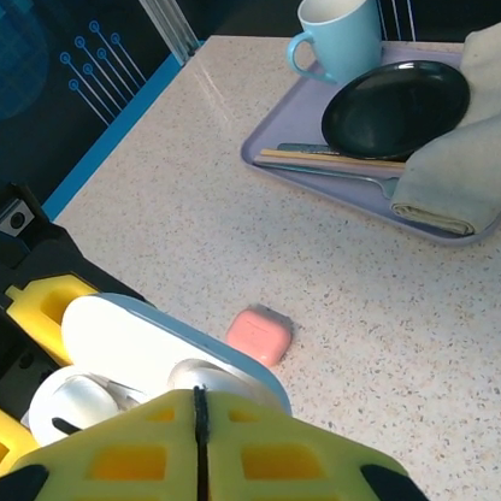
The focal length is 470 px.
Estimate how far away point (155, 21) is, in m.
0.830
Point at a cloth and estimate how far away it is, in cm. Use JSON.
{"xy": [463, 180], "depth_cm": 40.4}
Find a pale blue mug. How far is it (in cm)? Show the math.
Pixel: (340, 11)
Endpoints: (304, 29), (379, 29)
Apparent span = 379 - 304 = 75 px
True span: about 8.6 cm
Depth = focal length * true span / apparent span = 470 * 8.6 / 75 = 53.9 cm
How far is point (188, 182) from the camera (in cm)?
63.6
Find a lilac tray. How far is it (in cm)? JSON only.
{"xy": [292, 121], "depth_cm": 59.6}
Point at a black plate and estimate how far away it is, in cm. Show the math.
Pixel: (401, 105)
Endpoints: (332, 147), (458, 71)
Apparent span = sqrt((458 - 332)^2 + (147 - 71)^2) = 147 px
True span: about 14.7 cm
Depth = focal length * true span / apparent span = 470 * 14.7 / 147 = 47.0 cm
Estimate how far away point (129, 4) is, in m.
0.799
